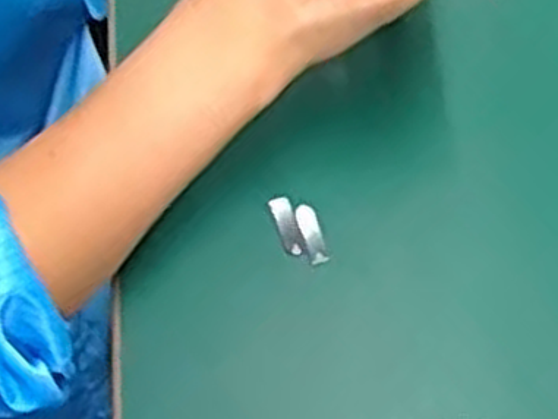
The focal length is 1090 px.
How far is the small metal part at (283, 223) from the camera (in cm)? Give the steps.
Endpoints: (277, 197), (298, 257)
Actual size ≈ 2.7 cm
Apparent size = √((298 - 277)² + (257 - 197)²) = 64 px
Depth = focal length · actual size / apparent size = 1090 · 2.7 / 64 = 46.0 cm
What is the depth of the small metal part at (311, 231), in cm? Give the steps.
Endpoints: (301, 203), (321, 264)
Actual size ≈ 2.7 cm
Apparent size = √((321 - 301)² + (264 - 203)²) = 64 px
Depth = focal length · actual size / apparent size = 1090 · 2.7 / 64 = 46.0 cm
